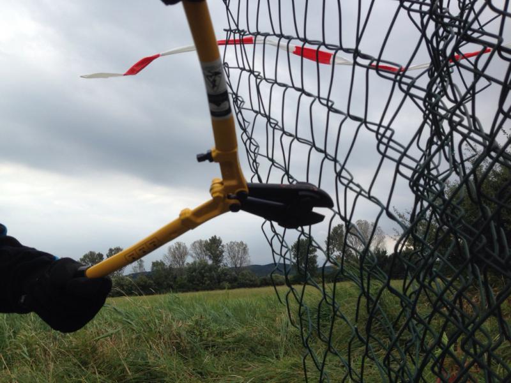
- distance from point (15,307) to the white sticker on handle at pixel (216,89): 62.3cm
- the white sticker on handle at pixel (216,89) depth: 96.1cm
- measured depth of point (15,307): 131.5cm
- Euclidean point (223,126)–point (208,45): 12.0cm
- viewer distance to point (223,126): 99.1cm
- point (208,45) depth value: 91.9cm
